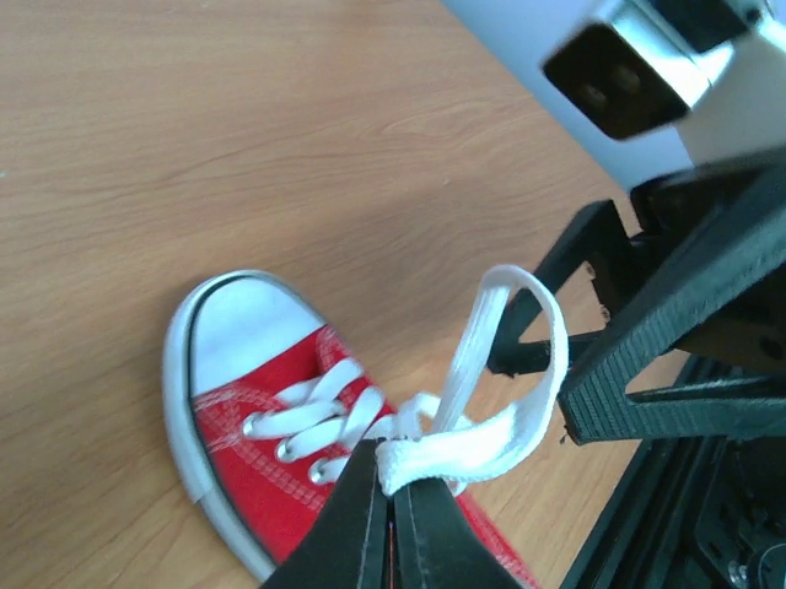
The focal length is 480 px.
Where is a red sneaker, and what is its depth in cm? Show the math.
Location: (260, 432)
Edges: (184, 480), (334, 330)
Size in the image = √((334 - 184)² + (480 - 330)²) = 212 px
Real size ≈ 8.9 cm
Depth = focal length × real size / size in the image = 480 × 8.9 / 212 = 20.2 cm
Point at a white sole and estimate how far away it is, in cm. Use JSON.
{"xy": [192, 460], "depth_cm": 18.8}
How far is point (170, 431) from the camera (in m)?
0.196
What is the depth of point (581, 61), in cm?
15.2
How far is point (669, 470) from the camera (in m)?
0.343
